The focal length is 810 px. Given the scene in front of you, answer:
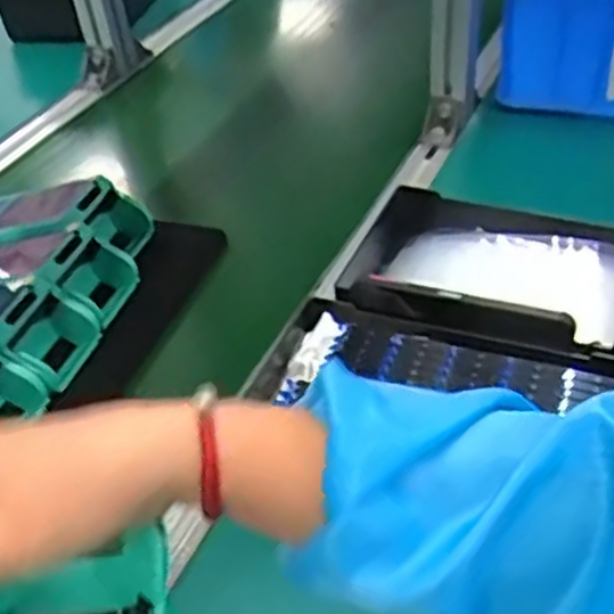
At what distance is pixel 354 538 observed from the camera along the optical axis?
289 millimetres

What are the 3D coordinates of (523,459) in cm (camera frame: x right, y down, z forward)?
(8.3, 5.8, 29.7)

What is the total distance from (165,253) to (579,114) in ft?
1.57

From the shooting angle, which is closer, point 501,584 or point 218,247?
point 501,584

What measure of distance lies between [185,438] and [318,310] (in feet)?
1.10

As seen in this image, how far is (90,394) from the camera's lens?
2.623 feet

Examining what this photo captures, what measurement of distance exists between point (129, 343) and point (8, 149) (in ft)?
1.21

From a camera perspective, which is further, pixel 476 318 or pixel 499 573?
pixel 476 318

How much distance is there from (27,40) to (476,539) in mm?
1062

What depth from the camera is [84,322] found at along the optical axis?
2.181ft

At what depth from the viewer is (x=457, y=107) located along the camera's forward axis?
0.90 meters

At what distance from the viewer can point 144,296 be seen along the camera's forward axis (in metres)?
0.81

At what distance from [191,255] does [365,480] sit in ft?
1.77

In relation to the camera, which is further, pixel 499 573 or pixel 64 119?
pixel 64 119

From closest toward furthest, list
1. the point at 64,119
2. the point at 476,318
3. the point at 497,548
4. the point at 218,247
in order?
the point at 497,548, the point at 476,318, the point at 218,247, the point at 64,119

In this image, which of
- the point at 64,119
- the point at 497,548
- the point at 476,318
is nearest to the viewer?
the point at 497,548

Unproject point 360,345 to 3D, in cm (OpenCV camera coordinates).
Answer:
(3.7, 2.8, 56.1)

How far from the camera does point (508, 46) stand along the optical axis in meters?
0.90

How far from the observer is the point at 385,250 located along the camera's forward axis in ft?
2.33

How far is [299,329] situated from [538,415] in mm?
328

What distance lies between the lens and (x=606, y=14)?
0.85 meters

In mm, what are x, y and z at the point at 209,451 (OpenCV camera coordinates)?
(-36, 53, 297)

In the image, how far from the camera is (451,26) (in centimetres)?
86.4
